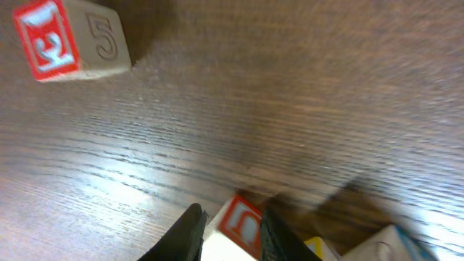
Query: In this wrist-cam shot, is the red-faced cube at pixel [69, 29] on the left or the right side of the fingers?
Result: left
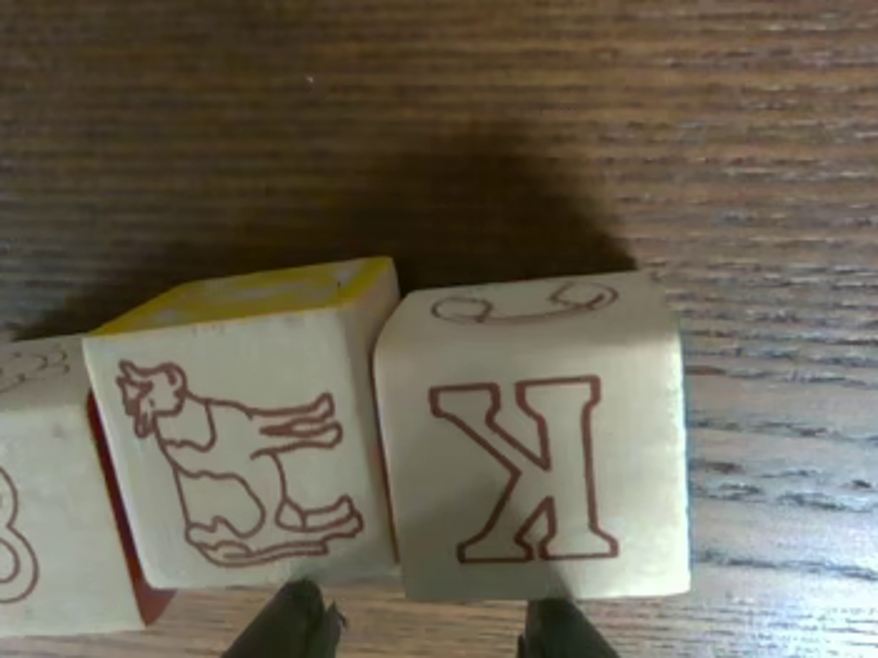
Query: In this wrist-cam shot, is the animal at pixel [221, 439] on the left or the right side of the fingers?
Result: left
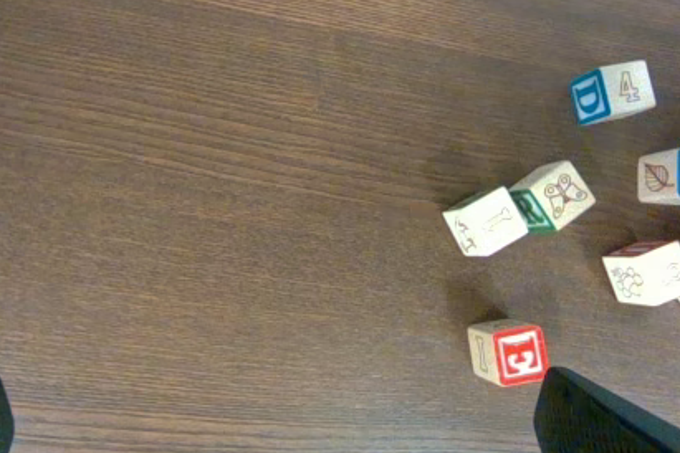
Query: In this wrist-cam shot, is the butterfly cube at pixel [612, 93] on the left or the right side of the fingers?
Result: right
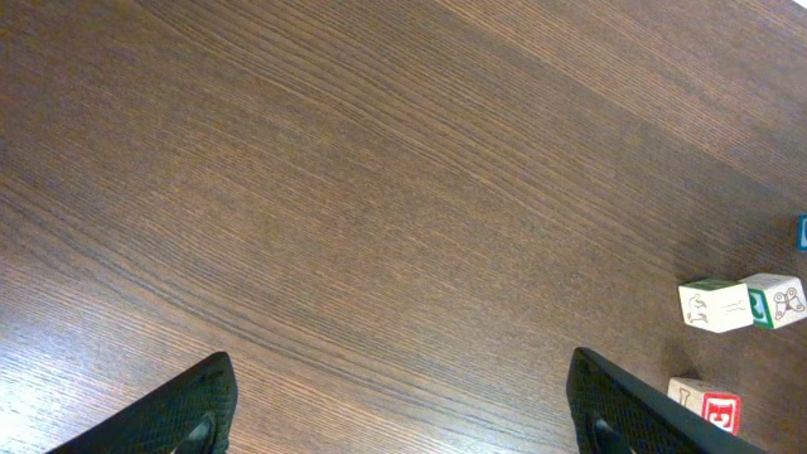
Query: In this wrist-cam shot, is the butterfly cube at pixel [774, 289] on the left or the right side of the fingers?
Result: right
